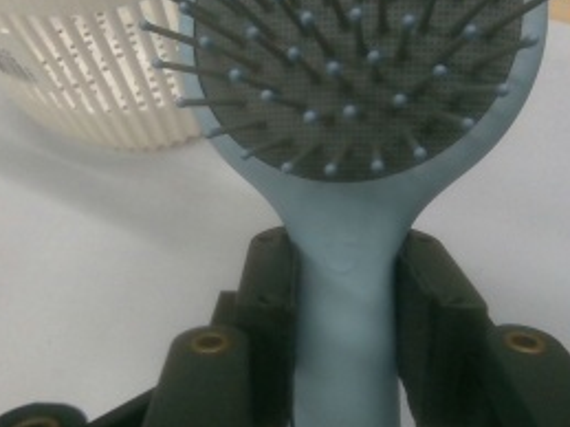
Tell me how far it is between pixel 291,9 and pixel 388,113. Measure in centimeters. ~2.3 centimeters.
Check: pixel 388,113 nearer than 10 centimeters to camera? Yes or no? Yes.
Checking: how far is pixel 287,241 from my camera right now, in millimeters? ~95 millimeters.
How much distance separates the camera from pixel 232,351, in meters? ~0.067 meters.
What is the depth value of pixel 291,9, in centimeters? ~8.0 centimeters.
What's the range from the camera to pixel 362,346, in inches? ~3.4 inches.
